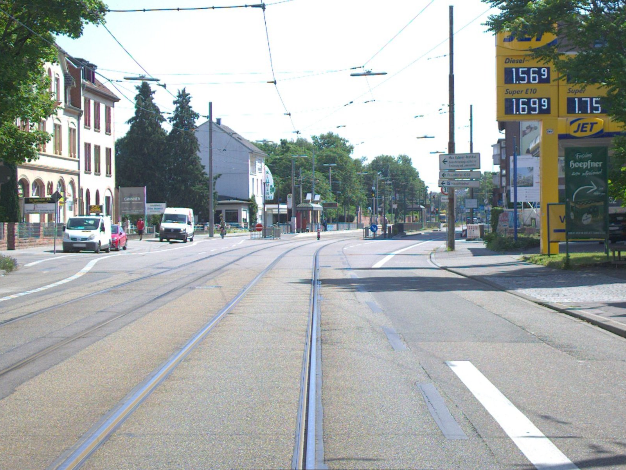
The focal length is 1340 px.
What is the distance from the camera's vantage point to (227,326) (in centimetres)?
1990

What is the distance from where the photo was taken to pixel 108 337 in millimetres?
18117

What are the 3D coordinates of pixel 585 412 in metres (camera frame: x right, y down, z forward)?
(2.21, 1.43, 10.86)

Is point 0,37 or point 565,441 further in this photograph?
point 0,37

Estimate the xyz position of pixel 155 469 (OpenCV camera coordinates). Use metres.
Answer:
(-0.96, 1.43, 8.23)

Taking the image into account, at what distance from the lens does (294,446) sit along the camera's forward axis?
914 cm

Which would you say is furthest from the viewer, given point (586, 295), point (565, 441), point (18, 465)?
point (586, 295)

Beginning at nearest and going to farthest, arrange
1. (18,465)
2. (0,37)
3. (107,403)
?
1. (18,465)
2. (107,403)
3. (0,37)

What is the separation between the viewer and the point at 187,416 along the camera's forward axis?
34.9 feet

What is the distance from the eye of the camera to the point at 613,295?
26.1 metres

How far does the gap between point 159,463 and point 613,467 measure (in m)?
2.88

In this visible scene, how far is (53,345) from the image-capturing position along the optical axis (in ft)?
55.5

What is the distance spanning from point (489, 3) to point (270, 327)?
18.0m

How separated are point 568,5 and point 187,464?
80.5ft

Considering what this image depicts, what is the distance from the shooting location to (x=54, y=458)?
8.78m

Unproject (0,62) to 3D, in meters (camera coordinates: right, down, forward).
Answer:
(-7.86, -4.30, 33.79)

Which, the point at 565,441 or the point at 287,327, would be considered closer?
the point at 565,441

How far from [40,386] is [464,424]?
4620 millimetres

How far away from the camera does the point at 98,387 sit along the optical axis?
1251 centimetres

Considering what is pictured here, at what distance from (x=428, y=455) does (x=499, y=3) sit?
28.0 metres

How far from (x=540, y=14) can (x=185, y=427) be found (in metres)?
24.6

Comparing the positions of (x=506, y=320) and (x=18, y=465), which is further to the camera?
(x=506, y=320)

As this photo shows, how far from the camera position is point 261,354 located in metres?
15.5
